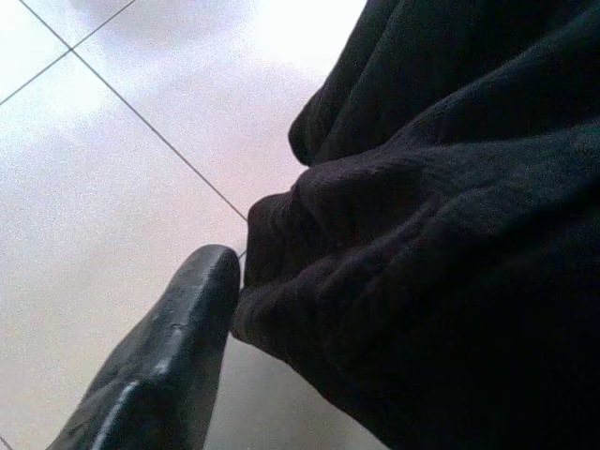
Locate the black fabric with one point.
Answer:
(442, 234)

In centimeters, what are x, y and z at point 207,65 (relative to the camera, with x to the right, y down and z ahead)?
(-18.9, -32.3, 78.2)

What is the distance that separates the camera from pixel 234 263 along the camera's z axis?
10.7 centimetres

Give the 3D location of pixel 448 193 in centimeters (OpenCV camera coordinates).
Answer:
(2.7, -0.5, 6.9)

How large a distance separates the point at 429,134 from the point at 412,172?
12 mm

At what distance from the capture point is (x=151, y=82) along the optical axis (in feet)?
2.53

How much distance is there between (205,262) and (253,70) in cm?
76.6

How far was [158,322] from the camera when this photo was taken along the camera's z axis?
69mm

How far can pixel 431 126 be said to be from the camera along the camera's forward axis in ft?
0.27

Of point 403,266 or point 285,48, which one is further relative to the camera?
point 285,48

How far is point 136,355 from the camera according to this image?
0.06 metres

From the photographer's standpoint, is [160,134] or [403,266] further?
[160,134]

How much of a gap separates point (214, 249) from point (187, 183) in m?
0.67

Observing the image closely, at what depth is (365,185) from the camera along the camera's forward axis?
0.291 feet

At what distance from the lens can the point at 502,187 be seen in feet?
0.21

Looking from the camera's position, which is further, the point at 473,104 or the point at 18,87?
the point at 18,87

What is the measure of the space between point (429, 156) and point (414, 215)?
0.01 metres

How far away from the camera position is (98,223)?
28.16 inches
